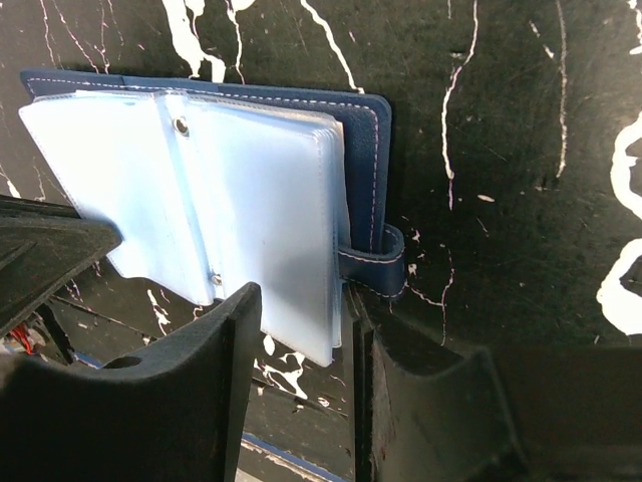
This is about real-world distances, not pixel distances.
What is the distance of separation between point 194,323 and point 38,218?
0.361 feet

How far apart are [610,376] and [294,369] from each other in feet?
0.596

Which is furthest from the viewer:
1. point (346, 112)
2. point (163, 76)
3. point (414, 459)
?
point (163, 76)

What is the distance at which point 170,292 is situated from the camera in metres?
0.218

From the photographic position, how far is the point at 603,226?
10.4cm

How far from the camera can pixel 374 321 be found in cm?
10.0

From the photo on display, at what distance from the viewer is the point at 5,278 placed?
0.160 meters

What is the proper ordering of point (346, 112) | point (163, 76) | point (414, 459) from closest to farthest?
point (414, 459) < point (346, 112) < point (163, 76)

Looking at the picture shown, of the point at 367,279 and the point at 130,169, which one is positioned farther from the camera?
the point at 130,169

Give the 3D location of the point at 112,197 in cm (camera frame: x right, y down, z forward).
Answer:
(-9.1, -2.1, 17.1)

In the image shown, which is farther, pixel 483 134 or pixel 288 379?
pixel 288 379

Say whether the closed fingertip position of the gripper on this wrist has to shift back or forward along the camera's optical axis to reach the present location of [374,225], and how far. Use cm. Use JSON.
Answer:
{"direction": "back", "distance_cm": 2.3}

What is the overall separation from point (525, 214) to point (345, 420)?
14.8 cm

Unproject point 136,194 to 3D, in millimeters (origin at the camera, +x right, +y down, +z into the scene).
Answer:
(-77, -21, 163)

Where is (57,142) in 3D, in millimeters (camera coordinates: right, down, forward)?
(-105, -41, 155)

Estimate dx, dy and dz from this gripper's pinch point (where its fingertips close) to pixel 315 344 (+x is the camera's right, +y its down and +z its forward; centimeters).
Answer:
(0.6, 2.3, 0.8)

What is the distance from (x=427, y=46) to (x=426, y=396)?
0.287 ft

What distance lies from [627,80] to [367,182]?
0.066 m

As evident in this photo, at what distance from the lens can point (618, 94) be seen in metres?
0.088

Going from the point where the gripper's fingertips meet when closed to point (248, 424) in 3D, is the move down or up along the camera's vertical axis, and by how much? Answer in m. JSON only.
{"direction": "down", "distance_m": 0.105}

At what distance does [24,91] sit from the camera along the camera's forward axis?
182 mm

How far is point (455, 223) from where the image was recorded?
0.399 feet

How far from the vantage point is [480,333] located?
13.9cm

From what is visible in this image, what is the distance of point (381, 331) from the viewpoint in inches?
3.66

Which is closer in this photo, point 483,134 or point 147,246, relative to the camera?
point 483,134

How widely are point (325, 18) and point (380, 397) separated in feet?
0.317

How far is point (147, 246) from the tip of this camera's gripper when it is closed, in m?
0.081
